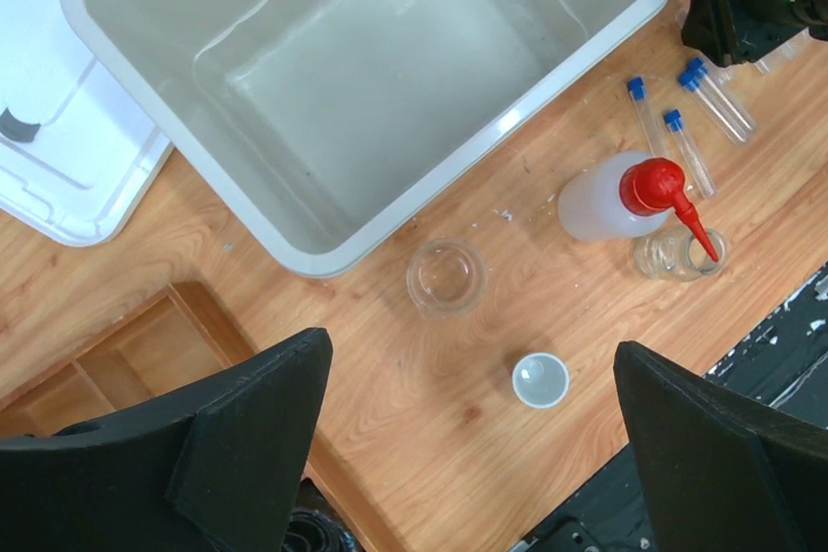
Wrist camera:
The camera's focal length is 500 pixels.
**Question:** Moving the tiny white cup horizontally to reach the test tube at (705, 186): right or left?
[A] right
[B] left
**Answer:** A

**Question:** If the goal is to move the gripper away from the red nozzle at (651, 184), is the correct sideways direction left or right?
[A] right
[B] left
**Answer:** B

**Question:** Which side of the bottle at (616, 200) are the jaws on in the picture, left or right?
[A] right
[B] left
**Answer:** B

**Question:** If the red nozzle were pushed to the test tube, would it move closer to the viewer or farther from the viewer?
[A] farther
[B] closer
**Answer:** A

